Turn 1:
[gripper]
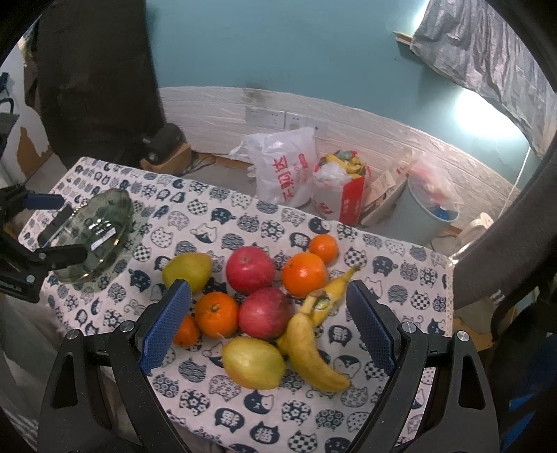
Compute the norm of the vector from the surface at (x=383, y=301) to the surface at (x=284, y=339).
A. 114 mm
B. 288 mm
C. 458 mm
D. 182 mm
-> D
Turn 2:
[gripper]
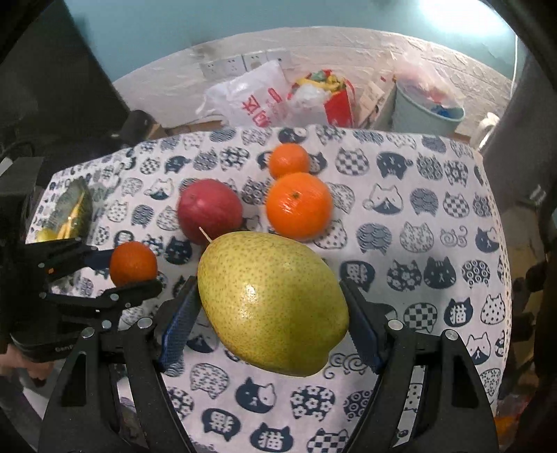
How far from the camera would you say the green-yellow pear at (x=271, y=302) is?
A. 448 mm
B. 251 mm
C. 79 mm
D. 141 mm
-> C
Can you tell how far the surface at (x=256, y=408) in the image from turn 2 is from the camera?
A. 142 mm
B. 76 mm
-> A
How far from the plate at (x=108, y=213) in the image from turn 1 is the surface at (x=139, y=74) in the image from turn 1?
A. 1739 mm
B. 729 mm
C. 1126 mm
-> B
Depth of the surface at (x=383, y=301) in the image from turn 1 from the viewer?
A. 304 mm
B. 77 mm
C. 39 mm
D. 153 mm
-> A
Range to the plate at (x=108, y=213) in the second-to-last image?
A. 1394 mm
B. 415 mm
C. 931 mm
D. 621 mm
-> B
